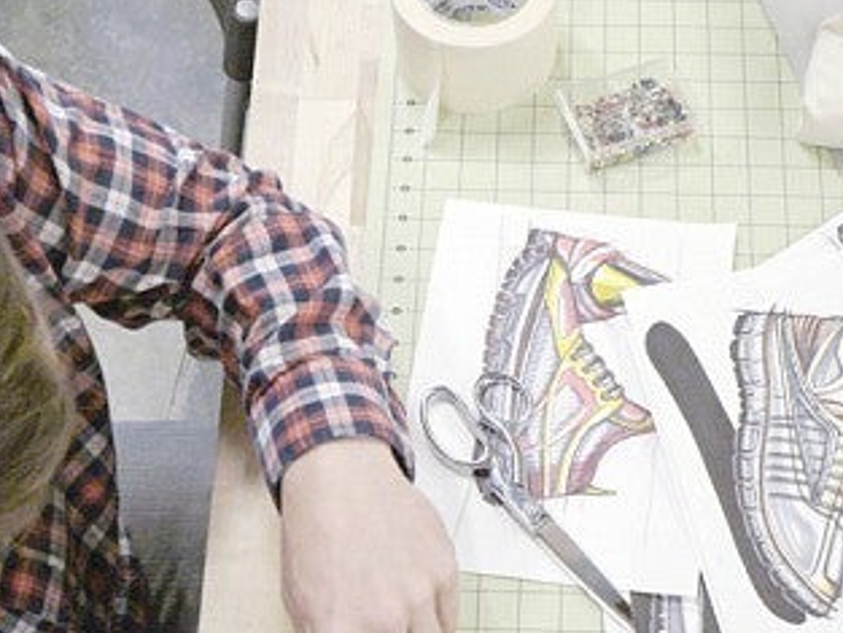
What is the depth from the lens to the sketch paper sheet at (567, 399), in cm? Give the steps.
Edges: (565, 211), (565, 584)
Physical size parallel to the image plane ≈ 24.4 cm
Apparent size = 584 − 211 = 373 px
Focal length ≈ 1470 px
Distance = focal length × physical size ÷ apparent size = 1470 × 24.4 ÷ 373 = 96.2 cm
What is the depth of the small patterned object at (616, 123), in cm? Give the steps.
Edges: (569, 135), (685, 101)
Physical size parallel to the image plane ≈ 8.6 cm
Apparent size = √((685 − 569)² + (135 − 101)²) = 121 px
Distance = focal length × physical size ÷ apparent size = 1470 × 8.6 ÷ 121 = 104.5 cm
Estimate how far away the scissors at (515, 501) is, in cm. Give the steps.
Edges: (417, 411), (629, 601)
Physical size parallel to the image plane ≈ 18.0 cm
Apparent size = √((629 − 417)² + (601 − 411)²) = 285 px
Distance = focal length × physical size ÷ apparent size = 1470 × 18.0 ÷ 285 = 92.8 cm
